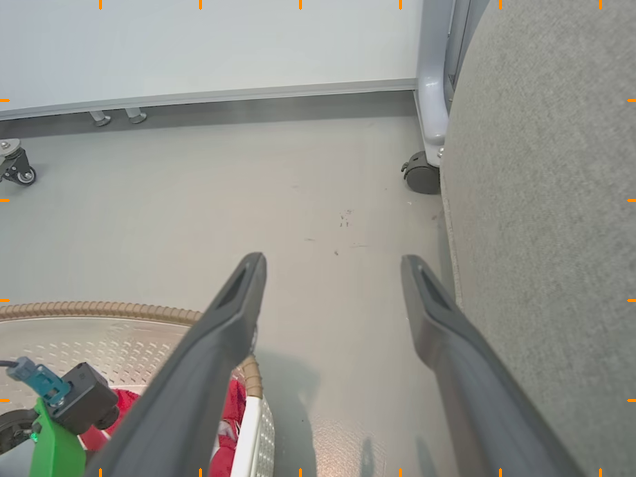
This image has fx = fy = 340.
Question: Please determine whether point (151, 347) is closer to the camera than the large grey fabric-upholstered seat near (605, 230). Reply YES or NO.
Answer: NO

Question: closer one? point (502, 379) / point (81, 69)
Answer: point (502, 379)

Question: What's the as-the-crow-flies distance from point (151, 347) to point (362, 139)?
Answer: approx. 46 centimetres

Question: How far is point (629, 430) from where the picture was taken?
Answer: approx. 9 centimetres

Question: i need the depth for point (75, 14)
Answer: approx. 52 centimetres

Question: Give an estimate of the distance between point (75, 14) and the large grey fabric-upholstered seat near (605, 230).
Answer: approx. 72 centimetres

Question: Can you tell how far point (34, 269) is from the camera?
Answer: approx. 51 centimetres

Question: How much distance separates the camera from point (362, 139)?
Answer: approx. 60 centimetres

